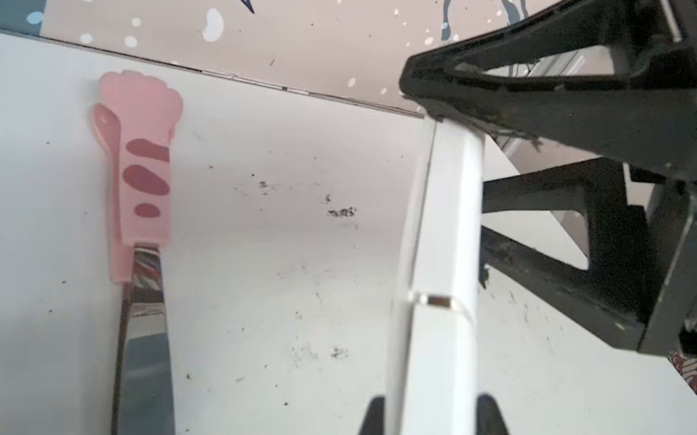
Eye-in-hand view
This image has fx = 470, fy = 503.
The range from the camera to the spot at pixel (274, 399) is 254 mm.
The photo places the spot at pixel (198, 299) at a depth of 270 mm.
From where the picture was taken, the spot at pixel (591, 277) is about 144 mm away.
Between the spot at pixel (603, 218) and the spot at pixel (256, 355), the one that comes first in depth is the spot at pixel (603, 218).
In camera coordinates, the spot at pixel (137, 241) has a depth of 242 mm.
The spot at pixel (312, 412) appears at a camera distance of 259 mm.
